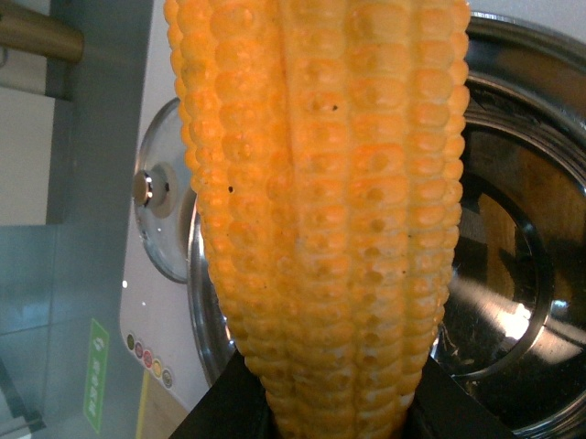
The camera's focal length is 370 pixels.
Q1. Give the depth of the pot seen at (x=513, y=275) relative to the camera. [centimeters]
A1. 20.6 cm.

Q2. Give the depth of the corn cob seen at (x=320, y=210) relative to the camera. [centimeters]
A2. 5.5 cm.

Q3. Give the depth of the spot at pixel (x=316, y=379) relative to the camera. [centimeters]
A3. 6.0 cm.

Q4. Give the depth of the spot at pixel (x=278, y=424) relative to the camera. [centimeters]
A4. 6.8 cm.

Q5. Give the depth of the spot at pixel (x=478, y=227) relative to the camera. [centimeters]
A5. 21.5 cm.

Q6. Give the depth of the spot at pixel (x=425, y=369) relative to the camera. [centimeters]
A6. 6.9 cm.

Q7. Estimate the depth separation of the spot at pixel (x=544, y=394) relative to the spot at pixel (x=287, y=331). [centimeters]
A7. 13.4 cm.

